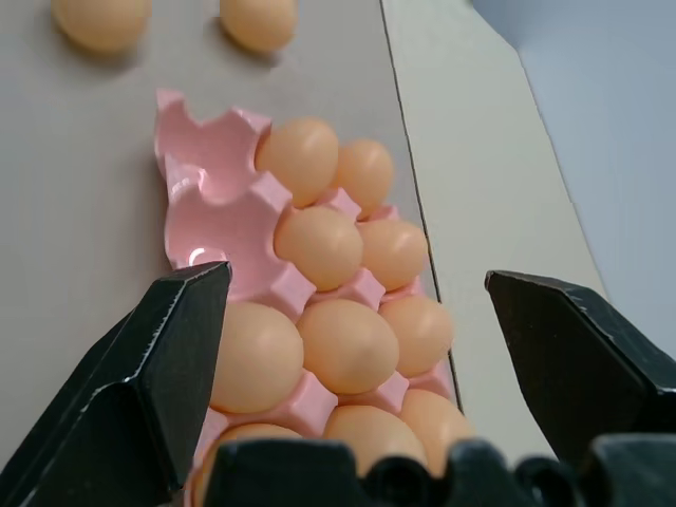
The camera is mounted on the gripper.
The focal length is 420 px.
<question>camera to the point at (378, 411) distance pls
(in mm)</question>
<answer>166 millimeters</answer>
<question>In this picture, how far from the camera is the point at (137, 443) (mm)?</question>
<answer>60 millimeters</answer>
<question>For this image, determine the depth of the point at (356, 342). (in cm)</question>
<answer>16.6 centimeters</answer>
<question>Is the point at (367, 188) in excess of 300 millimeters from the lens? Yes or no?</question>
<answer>no</answer>
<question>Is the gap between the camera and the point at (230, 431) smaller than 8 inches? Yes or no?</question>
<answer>yes</answer>
